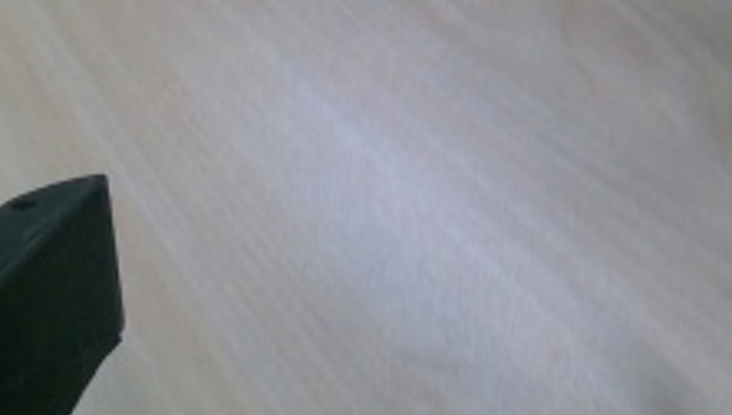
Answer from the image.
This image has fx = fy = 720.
is the surface at [328, 347] further away than 4 inches from cam
[A] No
[B] Yes
-> [B] Yes
What's the range from the camera to the surface at [499, 163]?
[A] 6 inches
[B] 4 inches
[C] 9 inches
-> [A] 6 inches
The surface at [314, 255] is how far from the camera?
[A] 25 inches
[B] 6 inches
[C] 12 inches
[D] 51 inches
-> [B] 6 inches
